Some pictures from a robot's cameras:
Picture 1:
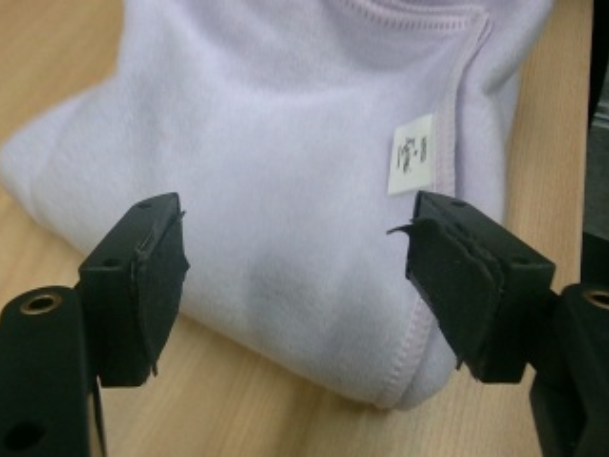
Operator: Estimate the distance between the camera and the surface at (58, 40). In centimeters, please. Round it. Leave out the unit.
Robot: 25
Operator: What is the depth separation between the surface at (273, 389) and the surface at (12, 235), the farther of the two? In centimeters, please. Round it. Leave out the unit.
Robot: 3
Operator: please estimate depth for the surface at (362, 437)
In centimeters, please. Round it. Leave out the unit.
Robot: 15
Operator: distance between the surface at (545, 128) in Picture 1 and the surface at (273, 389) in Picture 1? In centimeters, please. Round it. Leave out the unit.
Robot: 18
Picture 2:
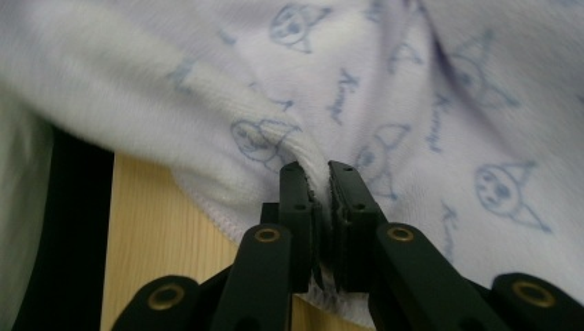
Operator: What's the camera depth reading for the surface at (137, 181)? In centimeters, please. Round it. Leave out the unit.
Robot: 11
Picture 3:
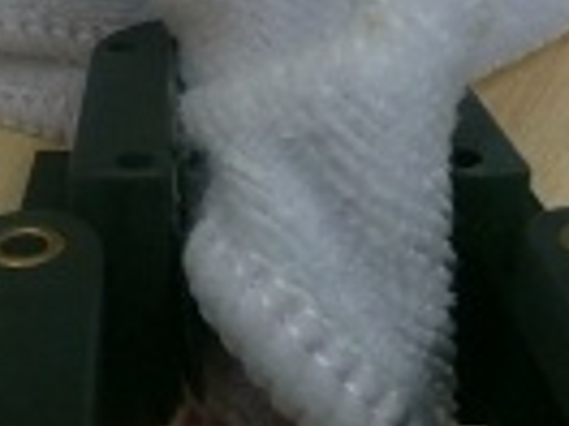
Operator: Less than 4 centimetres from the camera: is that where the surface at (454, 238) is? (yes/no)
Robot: No
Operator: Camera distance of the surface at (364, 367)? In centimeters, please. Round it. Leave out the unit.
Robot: 8
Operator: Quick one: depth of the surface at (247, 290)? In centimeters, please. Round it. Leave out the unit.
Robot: 8
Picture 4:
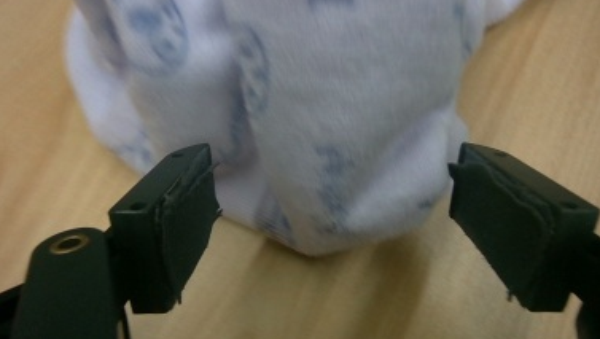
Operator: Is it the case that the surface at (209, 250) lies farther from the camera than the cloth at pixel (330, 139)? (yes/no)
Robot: Yes
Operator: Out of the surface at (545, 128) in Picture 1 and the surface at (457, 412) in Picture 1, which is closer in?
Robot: surface at (457, 412) in Picture 1
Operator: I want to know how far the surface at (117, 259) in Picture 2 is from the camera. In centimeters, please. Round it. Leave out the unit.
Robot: 12
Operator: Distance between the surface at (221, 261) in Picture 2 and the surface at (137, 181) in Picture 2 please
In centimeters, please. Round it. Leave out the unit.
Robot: 5
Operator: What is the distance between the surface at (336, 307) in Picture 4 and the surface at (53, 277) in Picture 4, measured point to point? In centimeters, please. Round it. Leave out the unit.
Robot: 8
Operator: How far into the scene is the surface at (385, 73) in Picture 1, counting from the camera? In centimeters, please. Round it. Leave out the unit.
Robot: 22
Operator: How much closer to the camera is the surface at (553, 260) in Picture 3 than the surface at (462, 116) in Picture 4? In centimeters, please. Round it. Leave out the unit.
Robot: 6
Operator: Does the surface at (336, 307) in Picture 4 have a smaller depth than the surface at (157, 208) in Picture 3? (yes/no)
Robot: No
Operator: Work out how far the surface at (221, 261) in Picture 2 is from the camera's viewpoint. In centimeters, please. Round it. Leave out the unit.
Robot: 10
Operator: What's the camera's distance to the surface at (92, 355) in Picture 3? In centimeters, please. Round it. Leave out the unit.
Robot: 6
